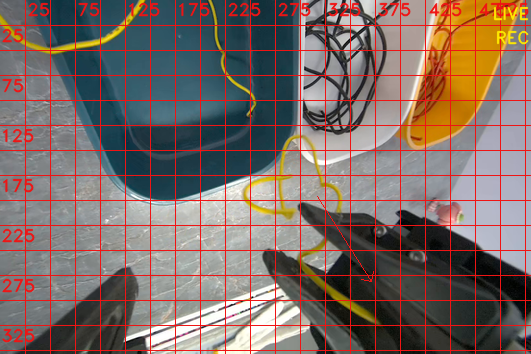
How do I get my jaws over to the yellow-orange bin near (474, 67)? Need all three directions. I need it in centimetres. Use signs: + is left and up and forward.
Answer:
(-34.3, +5.6, +26.9)
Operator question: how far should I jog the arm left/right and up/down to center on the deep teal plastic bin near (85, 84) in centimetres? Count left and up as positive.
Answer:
(+10.2, +6.3)
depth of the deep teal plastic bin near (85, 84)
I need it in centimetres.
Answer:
14.8
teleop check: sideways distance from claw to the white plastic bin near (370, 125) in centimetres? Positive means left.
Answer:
-16.7
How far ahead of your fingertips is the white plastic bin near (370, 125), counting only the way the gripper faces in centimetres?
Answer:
19.6
